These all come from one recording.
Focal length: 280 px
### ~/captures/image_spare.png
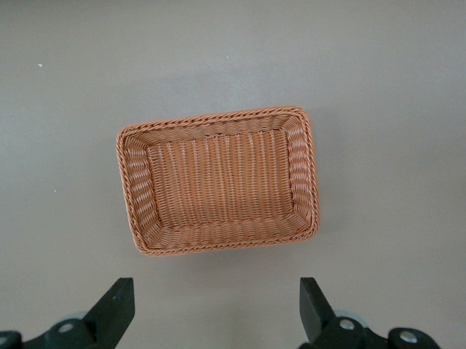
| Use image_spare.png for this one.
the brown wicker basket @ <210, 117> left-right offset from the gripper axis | 3.3 cm to the left. |
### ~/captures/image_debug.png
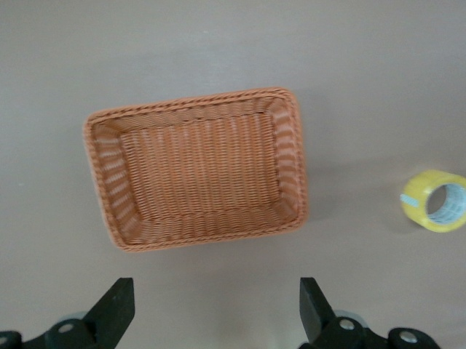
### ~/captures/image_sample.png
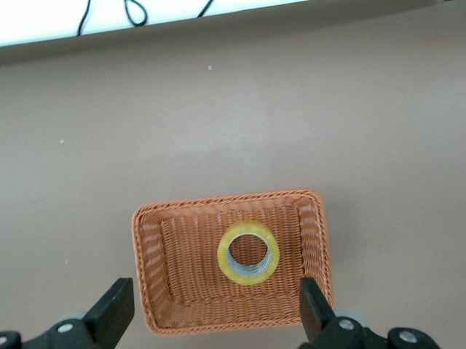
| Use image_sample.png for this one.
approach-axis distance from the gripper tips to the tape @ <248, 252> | 38.7 cm. |
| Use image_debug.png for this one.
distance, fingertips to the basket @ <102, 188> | 36.6 cm. |
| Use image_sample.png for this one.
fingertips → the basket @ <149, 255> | 40.1 cm. |
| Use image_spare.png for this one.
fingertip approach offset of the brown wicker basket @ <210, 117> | 33.6 cm. |
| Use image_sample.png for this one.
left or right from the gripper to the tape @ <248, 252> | Right. |
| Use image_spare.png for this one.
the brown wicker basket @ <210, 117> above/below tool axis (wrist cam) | 13.7 cm up. |
